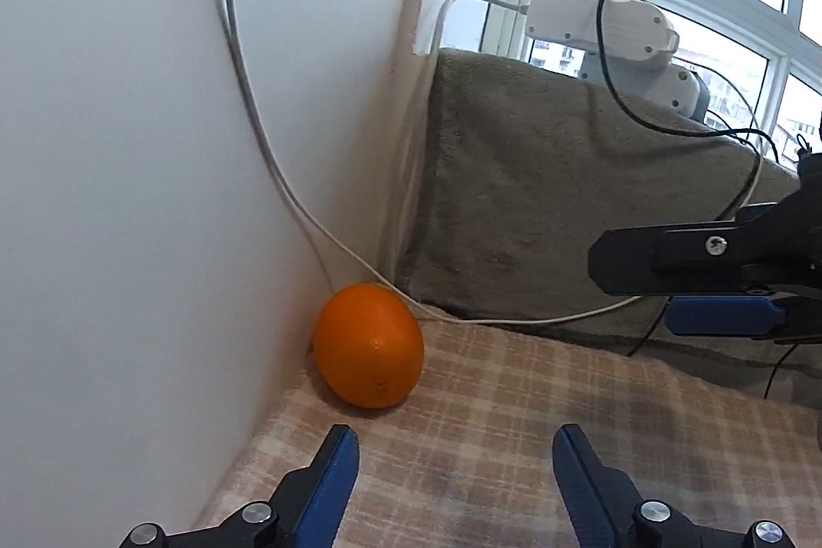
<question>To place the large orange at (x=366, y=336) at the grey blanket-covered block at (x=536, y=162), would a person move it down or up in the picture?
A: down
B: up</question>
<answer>B</answer>
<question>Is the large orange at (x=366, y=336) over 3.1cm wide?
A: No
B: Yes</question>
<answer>B</answer>
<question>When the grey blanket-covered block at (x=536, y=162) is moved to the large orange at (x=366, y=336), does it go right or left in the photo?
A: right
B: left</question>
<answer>B</answer>
